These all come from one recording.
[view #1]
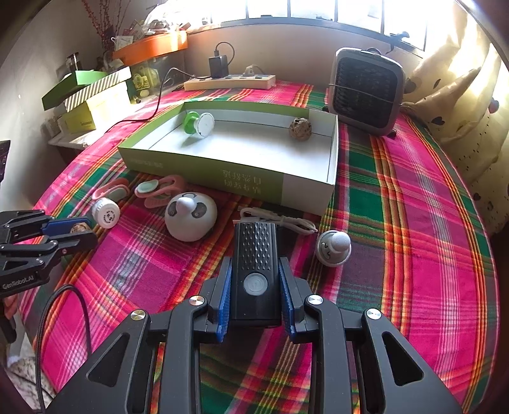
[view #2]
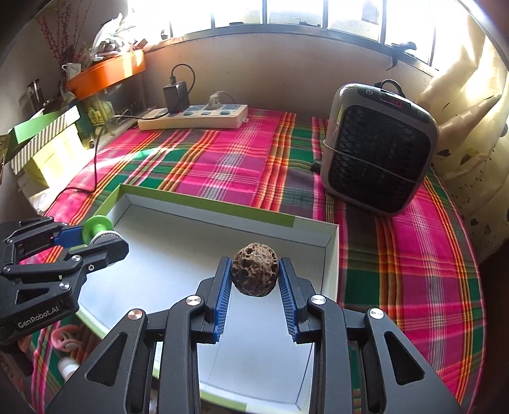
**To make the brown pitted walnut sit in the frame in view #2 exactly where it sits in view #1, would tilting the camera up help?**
no

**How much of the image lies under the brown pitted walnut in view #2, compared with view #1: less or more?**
less

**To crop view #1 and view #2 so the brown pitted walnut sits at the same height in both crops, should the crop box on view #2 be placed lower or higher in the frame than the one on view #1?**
lower

